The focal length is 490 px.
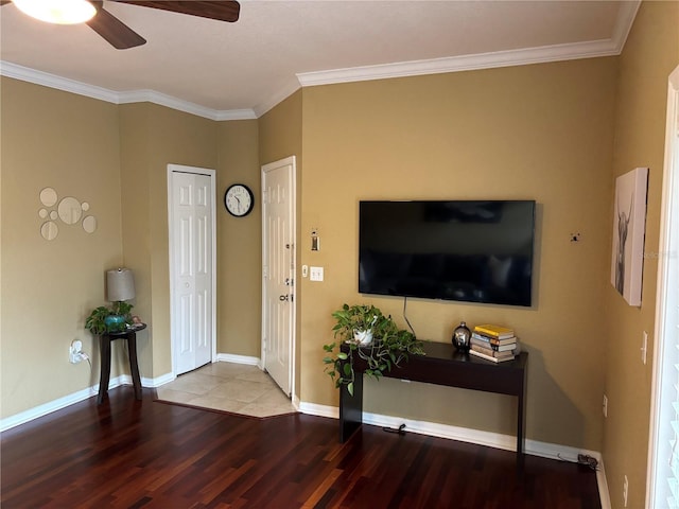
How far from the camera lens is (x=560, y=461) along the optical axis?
313cm

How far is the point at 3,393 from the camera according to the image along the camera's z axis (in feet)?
11.6

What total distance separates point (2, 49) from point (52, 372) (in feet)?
7.80

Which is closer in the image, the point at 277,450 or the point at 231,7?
the point at 231,7

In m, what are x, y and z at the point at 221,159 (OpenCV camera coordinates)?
(-1.21, -0.97, 5.02)

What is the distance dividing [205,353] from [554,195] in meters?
3.66

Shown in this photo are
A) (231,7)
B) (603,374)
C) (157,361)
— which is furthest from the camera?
(157,361)

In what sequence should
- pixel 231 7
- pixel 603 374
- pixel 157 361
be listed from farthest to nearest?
pixel 157 361 → pixel 603 374 → pixel 231 7

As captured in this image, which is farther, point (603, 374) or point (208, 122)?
point (208, 122)

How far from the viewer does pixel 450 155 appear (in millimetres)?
3318

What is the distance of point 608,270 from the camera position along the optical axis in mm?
2969

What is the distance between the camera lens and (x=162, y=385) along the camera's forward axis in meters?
4.47

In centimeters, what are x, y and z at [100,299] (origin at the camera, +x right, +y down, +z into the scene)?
(-208, 39, 427)

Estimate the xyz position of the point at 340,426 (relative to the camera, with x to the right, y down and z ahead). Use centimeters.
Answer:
(0, 119, 339)

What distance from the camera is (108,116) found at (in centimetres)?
427

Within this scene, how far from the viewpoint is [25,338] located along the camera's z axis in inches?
145

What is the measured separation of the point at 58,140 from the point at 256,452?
2831 mm

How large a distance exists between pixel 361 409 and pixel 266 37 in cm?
264

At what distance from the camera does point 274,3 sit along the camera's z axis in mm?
2441

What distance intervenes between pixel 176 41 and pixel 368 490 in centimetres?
291

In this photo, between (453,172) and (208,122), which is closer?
(453,172)

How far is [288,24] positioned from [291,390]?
2.81 metres

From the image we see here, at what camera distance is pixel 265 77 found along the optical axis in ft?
12.3
